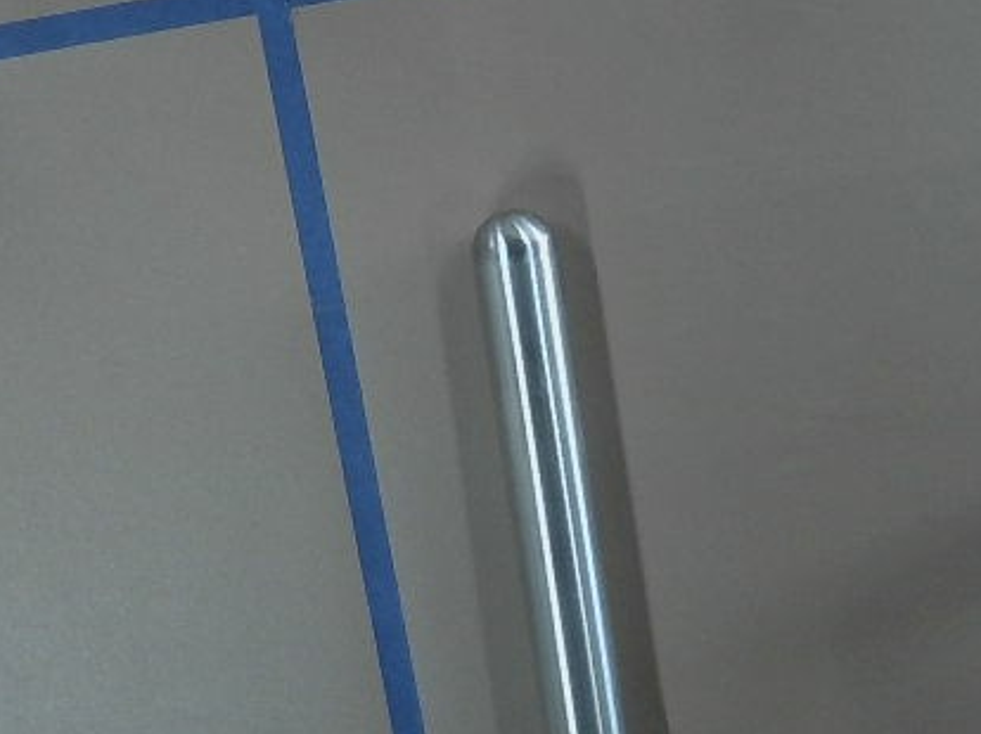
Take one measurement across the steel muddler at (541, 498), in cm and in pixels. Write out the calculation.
Real span ≈ 2.1 cm
Opposite edges: (516, 502), (589, 492)
Span in the image = √((589 - 516)² + (502 - 492)²) = 74 px
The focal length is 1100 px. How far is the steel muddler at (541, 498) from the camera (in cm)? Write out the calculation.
Depth = focal length · real span / span in the image = 1100 · 2.1 / 74 = 31.2 cm
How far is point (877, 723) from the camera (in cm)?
33.4
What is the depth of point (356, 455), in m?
0.33
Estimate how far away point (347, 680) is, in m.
0.33
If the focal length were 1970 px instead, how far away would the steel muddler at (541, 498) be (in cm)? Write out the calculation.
Depth = focal length · real span / span in the image = 1970 · 2.1 / 74 = 55.9 cm
